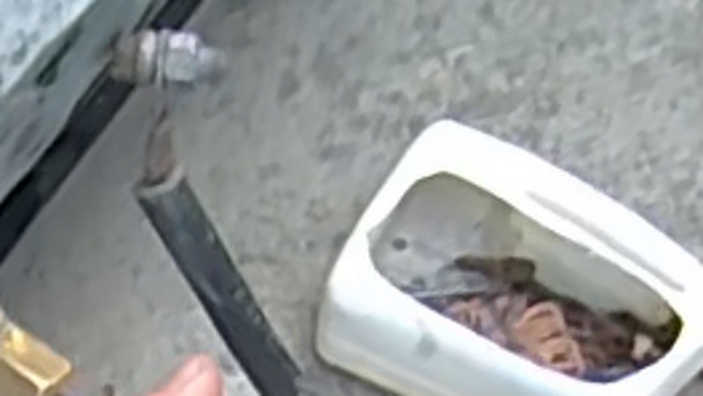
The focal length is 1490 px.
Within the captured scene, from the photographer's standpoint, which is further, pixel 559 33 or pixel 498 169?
pixel 559 33

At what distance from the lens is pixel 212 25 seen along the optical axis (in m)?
1.09

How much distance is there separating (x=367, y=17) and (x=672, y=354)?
1.223 ft

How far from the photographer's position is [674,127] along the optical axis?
1.06m

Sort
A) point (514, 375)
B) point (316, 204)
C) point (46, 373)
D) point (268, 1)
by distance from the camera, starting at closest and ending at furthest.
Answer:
point (46, 373) → point (514, 375) → point (316, 204) → point (268, 1)

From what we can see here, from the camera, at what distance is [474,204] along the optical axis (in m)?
1.00

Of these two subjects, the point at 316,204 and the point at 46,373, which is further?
the point at 316,204

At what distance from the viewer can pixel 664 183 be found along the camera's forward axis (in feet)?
3.38

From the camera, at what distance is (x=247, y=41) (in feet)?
3.52

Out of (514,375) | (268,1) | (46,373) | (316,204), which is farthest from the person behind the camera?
(268,1)

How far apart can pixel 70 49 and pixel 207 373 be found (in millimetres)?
176

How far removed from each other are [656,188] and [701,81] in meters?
0.11

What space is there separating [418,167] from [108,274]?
0.21m

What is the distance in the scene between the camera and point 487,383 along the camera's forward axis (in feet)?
2.79

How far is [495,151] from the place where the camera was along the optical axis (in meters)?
0.94

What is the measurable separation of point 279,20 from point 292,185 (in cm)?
15.0

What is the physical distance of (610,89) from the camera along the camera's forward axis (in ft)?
3.54

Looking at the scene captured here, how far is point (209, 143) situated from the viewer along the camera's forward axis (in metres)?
1.01

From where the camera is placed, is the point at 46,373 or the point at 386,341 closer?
the point at 46,373

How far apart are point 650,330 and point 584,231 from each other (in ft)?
0.25

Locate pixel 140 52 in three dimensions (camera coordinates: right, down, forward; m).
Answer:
(-0.082, -0.057, 0.582)

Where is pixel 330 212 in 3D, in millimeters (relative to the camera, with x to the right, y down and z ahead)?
(-14, 10, 1004)

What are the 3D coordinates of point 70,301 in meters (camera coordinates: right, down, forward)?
(-0.177, 0.065, 0.956)
